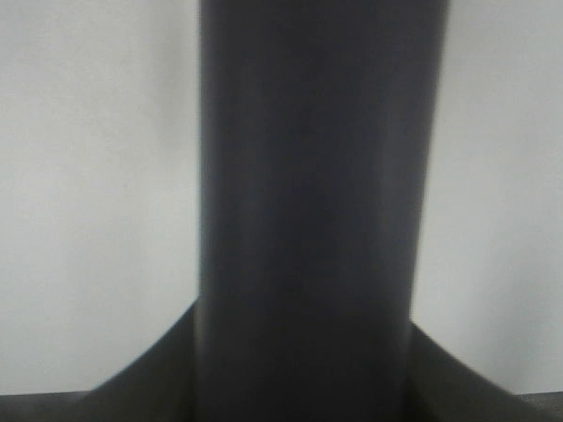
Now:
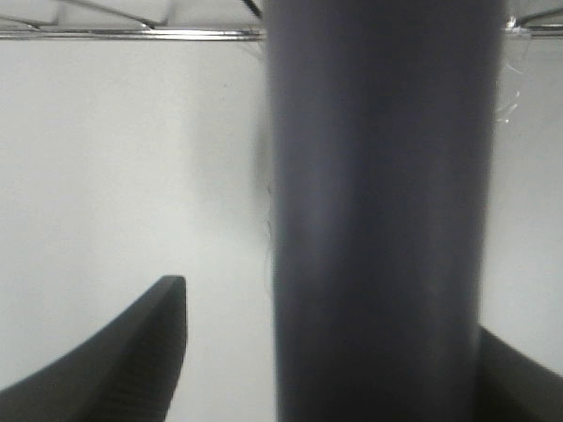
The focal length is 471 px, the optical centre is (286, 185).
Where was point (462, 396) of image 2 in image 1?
on the gripper
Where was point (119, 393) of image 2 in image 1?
on the gripper
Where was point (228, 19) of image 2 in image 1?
out of view
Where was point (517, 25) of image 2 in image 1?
out of view
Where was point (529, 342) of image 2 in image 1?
out of view
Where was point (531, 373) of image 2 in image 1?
on the gripper
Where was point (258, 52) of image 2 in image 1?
out of view
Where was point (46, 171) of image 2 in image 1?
out of view
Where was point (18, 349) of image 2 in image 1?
out of view
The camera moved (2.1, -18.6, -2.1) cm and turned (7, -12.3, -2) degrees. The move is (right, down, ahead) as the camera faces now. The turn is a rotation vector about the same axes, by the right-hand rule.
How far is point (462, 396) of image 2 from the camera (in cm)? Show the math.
In image 1: it moves with the camera, so can't triangulate
Depth by eye ≈ 8.0 cm
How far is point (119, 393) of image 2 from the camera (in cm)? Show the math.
In image 1: it moves with the camera, so can't triangulate
Depth by eye ≈ 7.5 cm
